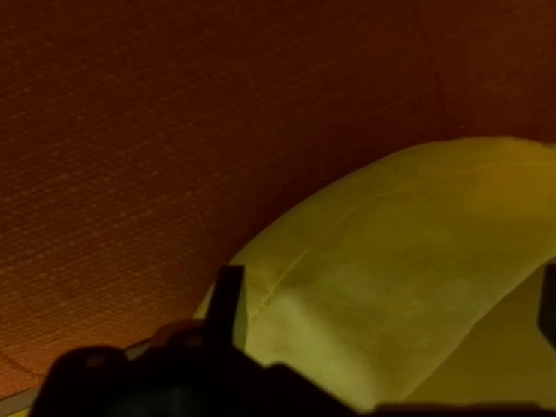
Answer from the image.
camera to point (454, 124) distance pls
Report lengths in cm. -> 19.2
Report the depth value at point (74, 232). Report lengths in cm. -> 18.9
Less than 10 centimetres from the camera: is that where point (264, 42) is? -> no
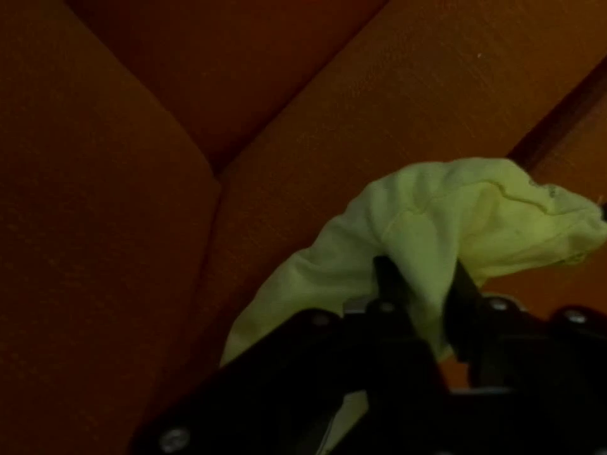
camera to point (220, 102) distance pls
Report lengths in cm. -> 39.7
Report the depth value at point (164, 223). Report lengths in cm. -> 21.9
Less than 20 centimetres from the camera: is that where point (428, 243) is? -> yes
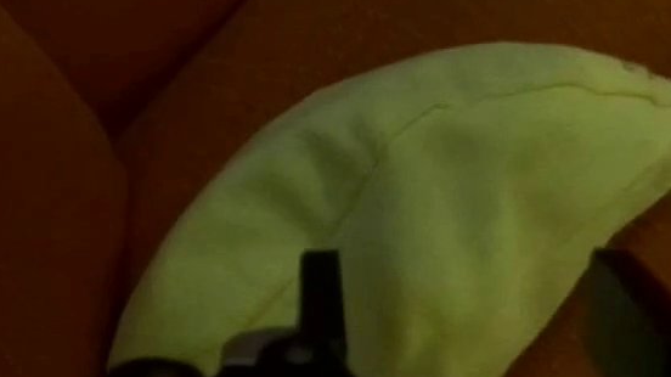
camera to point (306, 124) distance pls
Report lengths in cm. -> 19.6
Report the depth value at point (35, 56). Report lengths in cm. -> 31.0
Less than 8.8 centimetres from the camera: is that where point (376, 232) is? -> no
